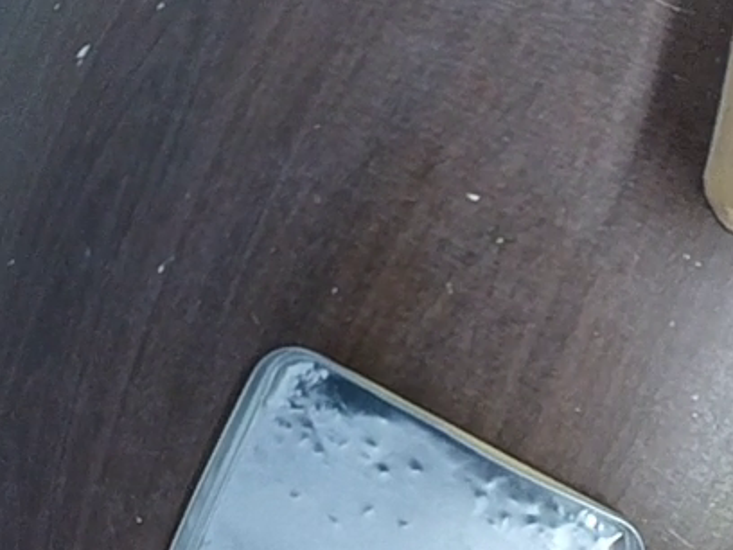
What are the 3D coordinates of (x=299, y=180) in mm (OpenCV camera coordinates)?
(-30, -42, 270)

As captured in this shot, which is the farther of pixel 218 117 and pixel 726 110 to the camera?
pixel 218 117

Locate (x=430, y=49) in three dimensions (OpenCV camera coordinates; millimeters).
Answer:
(28, -102, 259)

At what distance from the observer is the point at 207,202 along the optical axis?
0.28m

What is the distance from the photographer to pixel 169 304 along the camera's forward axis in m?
0.28

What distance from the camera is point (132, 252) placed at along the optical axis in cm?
29.1

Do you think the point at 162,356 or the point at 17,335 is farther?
the point at 17,335

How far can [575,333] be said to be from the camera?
0.776 ft

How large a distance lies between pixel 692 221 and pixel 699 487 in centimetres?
11.4

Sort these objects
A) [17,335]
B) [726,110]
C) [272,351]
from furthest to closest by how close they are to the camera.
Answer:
[17,335], [272,351], [726,110]

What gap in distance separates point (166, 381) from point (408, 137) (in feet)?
0.53

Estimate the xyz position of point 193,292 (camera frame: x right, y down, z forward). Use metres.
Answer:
(-0.083, 0.008, 0.281)

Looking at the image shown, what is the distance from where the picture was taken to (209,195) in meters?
0.28

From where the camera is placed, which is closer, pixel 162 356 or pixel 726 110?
pixel 726 110

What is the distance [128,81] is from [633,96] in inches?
9.92

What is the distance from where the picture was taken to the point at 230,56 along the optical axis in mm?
284

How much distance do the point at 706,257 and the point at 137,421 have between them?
0.909 ft

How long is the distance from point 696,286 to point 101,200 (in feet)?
0.95

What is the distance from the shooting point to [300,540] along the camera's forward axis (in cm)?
25.9

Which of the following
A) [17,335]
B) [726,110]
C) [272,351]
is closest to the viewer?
[726,110]

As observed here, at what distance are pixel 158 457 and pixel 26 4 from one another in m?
0.30

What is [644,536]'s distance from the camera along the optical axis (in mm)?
224

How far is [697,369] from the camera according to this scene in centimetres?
22.2
